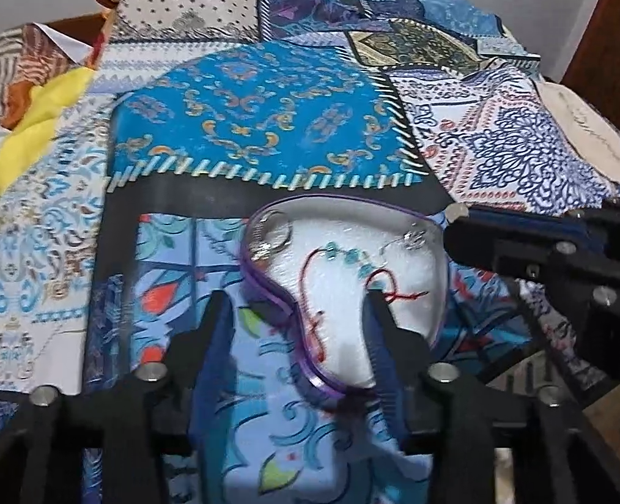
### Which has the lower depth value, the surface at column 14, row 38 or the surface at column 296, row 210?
the surface at column 296, row 210

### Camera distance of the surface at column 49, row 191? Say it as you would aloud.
one hundred ninety-seven millimetres

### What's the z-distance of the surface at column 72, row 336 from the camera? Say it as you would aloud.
one hundred seventy millimetres

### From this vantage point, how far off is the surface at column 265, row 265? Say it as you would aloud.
one hundred seventy millimetres

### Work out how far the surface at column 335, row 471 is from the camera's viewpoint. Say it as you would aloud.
one hundred thirty-five millimetres

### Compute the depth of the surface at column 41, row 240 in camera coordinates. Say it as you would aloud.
one hundred ninety-four millimetres

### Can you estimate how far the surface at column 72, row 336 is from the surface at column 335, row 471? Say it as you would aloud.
one hundred forty-seven millimetres

